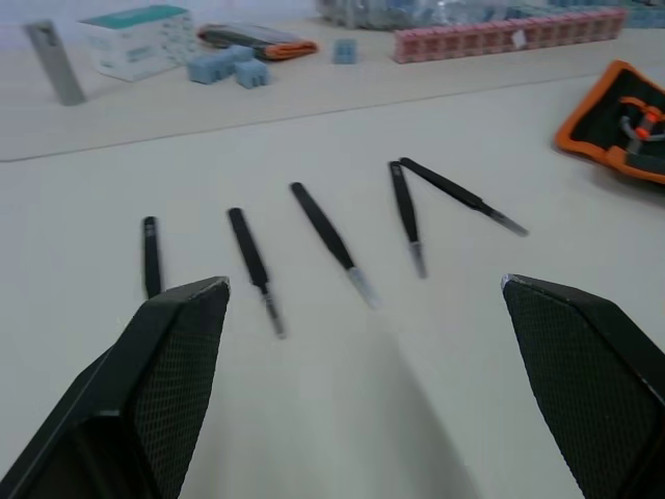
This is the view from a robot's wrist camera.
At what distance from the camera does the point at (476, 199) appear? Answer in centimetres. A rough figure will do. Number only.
25
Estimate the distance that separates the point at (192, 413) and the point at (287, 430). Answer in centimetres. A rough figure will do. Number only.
8
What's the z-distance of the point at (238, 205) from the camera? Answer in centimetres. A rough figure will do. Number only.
26
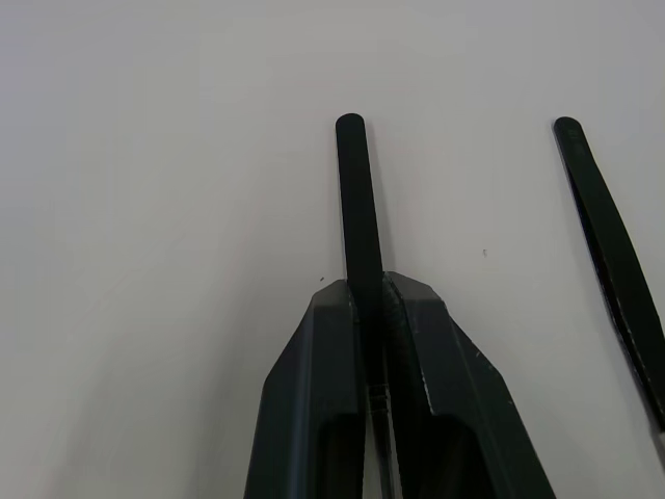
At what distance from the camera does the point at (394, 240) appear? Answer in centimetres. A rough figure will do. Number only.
11
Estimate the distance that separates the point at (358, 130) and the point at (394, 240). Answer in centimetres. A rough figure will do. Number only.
4
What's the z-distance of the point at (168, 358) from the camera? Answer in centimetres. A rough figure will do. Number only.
10
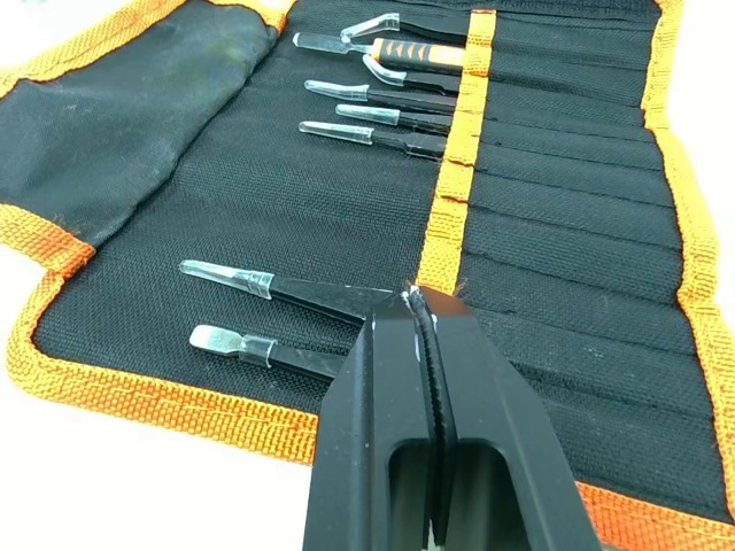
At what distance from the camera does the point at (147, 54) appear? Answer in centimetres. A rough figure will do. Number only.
17
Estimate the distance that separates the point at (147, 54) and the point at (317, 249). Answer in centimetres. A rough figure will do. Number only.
12
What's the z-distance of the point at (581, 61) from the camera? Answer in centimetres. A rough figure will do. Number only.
18
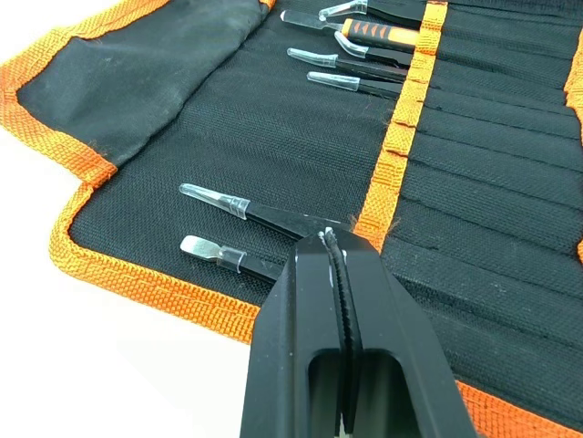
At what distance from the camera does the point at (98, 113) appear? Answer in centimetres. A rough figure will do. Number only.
13
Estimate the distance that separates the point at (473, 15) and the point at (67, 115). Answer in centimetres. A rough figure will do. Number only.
19
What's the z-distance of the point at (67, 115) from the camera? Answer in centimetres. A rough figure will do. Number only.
13
